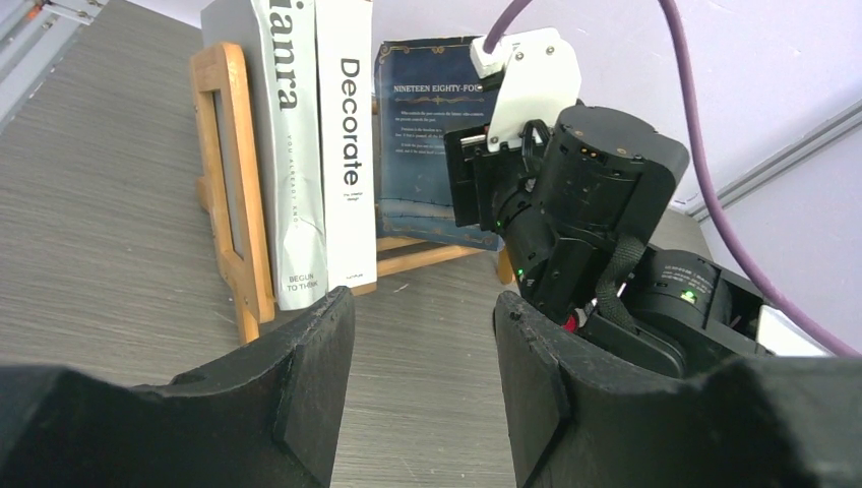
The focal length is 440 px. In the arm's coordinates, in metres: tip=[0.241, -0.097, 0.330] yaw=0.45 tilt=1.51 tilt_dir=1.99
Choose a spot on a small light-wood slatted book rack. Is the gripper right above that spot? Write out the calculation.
Small light-wood slatted book rack: pixel (247, 203)
Going straight down, the gripper lands at: (270, 459)
Error right in the image ≈ -0.070 m
Error up in the image ≈ 0.125 m
Image right, in the arm's axes = (cos(yaw), sin(yaw)) = (cos(0.45), sin(0.45)) = (0.900, 0.435)
Image up, in the arm's axes = (-sin(yaw), cos(yaw)) = (-0.435, 0.900)
Move = error right × image right + error up × image up = -0.070 × (0.900, 0.435) + 0.125 × (-0.435, 0.900) = (-0.117, 0.082) m
Target = tip + move = (0.241, -0.097) + (-0.117, 0.082) = (0.124, -0.015) m
Distance to move = √((-0.117)² + 0.082²) = 0.143 m
Lined up (within 0.02 m)? 0.143 ≥ 0.02, so no
